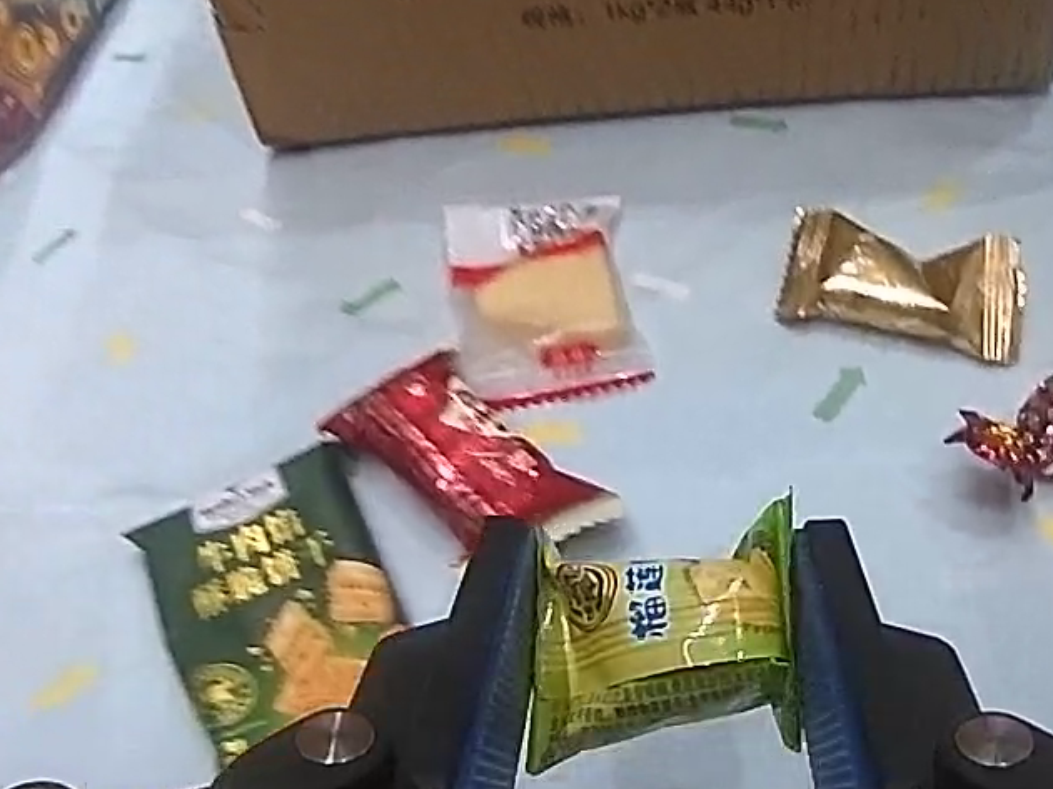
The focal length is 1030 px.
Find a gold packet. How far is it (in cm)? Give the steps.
Position in the image: (901, 286)
Opposite edges: (787, 258), (1026, 306)
Size in pixels = √((1026 - 787)² + (306 - 258)²) = 244 px
Real size ≈ 5.6 cm
Depth = focal length × real size / size in pixels = 1030 × 5.6 / 244 = 23.6 cm
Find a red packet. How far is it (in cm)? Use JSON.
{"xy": [468, 457], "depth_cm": 19.2}
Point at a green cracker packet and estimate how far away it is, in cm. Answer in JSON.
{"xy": [267, 624], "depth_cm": 17.6}
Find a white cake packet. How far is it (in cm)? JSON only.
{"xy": [546, 307], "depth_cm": 22.9}
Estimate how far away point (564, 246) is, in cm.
24.0
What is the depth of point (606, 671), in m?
0.110
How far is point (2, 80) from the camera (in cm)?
29.0
